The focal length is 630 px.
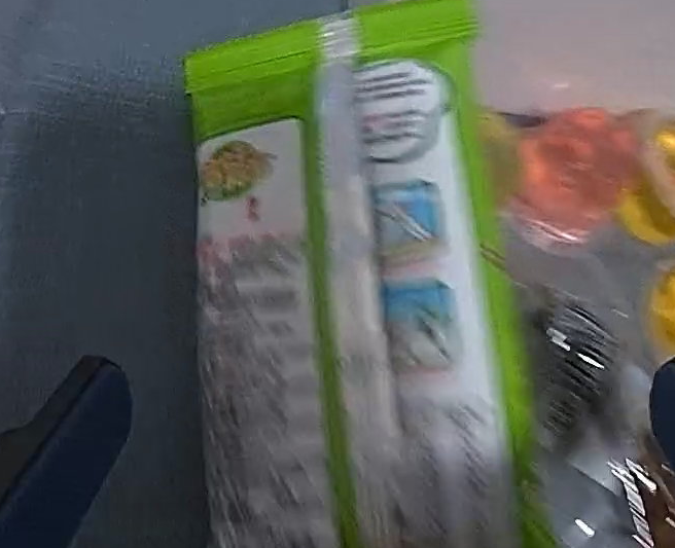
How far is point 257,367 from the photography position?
0.417ft

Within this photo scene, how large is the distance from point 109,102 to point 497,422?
0.127 metres

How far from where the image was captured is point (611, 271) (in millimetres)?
186

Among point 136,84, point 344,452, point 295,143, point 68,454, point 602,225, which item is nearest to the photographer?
point 68,454

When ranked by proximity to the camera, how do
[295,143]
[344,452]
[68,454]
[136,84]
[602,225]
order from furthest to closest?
[602,225], [136,84], [295,143], [344,452], [68,454]

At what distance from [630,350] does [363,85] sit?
114 mm

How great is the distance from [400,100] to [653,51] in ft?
0.289

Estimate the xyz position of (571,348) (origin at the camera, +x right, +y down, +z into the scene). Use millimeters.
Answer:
(66, 23, 172)

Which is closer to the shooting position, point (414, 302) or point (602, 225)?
point (414, 302)

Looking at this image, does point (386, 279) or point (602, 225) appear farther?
point (602, 225)

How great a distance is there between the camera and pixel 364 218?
0.129 m

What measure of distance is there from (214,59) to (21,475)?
11.5cm

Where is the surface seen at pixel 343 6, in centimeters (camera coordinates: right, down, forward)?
(0.1, -8.7, 19.4)

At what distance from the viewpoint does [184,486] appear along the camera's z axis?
0.442 feet

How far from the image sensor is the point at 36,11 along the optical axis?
0.533 feet

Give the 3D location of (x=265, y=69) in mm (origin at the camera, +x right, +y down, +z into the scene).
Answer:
(-18, -50, 149)

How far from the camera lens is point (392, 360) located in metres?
0.119

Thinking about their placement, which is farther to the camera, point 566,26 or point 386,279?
point 566,26

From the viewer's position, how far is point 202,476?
0.137 metres

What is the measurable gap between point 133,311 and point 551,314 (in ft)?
0.370

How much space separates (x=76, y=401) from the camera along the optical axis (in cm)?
9.5

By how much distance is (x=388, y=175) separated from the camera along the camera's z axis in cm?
13.0

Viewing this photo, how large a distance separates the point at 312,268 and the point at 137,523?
0.070m
